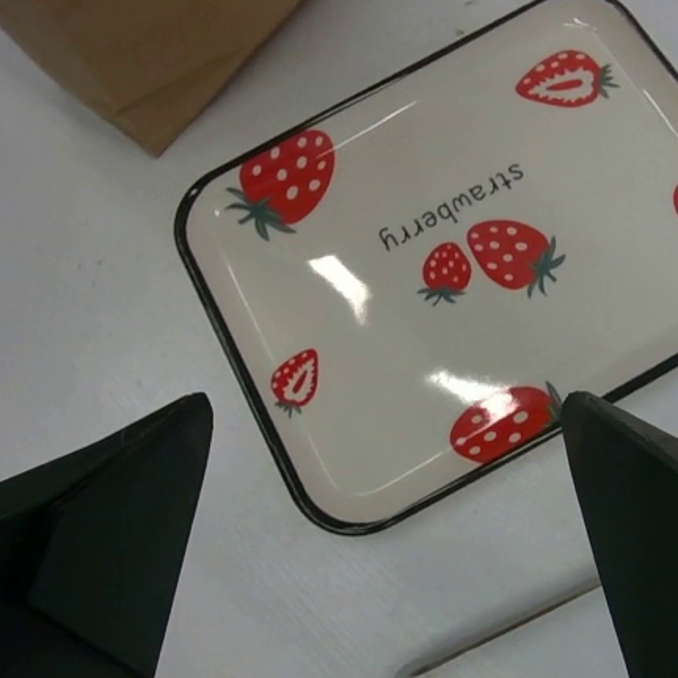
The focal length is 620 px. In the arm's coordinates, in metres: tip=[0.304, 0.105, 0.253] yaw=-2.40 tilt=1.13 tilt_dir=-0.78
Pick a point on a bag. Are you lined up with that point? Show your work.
Bag: at (160, 24)
Spot straight below the gripper: (427, 442)
Offset right in the image ≈ -0.152 m
Offset up in the image ≈ 0.235 m
Image right, in the arm's axes = (cos(yaw), sin(yaw)) = (cos(-2.40), sin(-2.40)) = (-0.737, -0.675)
Image up, in the arm's axes = (-sin(yaw), cos(yaw)) = (0.675, -0.737)
Move = offset right * image right + offset up * image up = -0.152 * (-0.737, -0.675) + 0.235 * (0.675, -0.737) = (0.271, -0.071) m
Goal = tip + move = (0.304, 0.105) + (0.271, -0.071) = (0.575, 0.034) m
Distance to move = sqrt(0.271^2 + (-0.071)^2) = 0.280 m
Lined up (within 0.02 m)? 0.280 >= 0.02, so no
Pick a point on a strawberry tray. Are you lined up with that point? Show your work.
Strawberry tray: at (490, 244)
Spot straight below the gripper: (427, 442)
Offset right in the image ≈ 0.042 m
Offset up in the image ≈ 0.129 m
Image right, in the arm's axes = (cos(yaw), sin(yaw)) = (cos(-2.40), sin(-2.40)) = (-0.737, -0.675)
Image up, in the arm's axes = (-sin(yaw), cos(yaw)) = (0.675, -0.737)
Move = offset right * image right + offset up * image up = 0.042 * (-0.737, -0.675) + 0.129 * (0.675, -0.737) = (0.056, -0.123) m
Goal = tip + move = (0.304, 0.105) + (0.056, -0.123) = (0.360, -0.018) m
Distance to move = sqrt(0.056^2 + (-0.123)^2) = 0.135 m
Lined up (within 0.02 m)? 0.135 >= 0.02, so no
